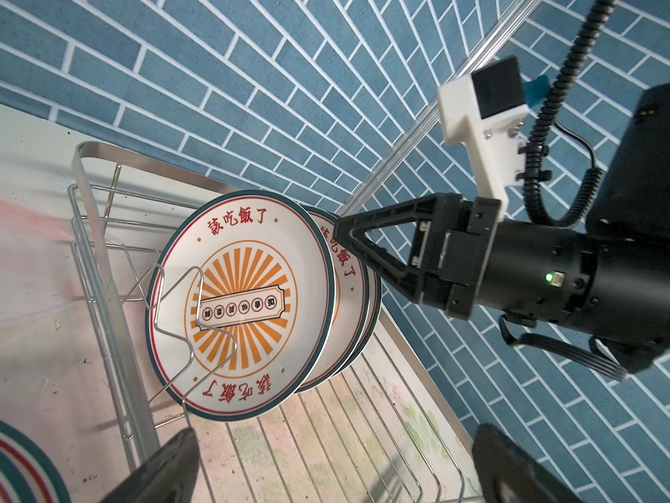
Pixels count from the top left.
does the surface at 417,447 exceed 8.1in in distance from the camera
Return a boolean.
True
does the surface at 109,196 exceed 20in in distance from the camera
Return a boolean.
False
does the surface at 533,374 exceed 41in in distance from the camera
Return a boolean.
False
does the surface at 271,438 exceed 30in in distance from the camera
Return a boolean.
False
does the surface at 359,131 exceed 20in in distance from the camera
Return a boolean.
True
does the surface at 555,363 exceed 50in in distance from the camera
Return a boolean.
False
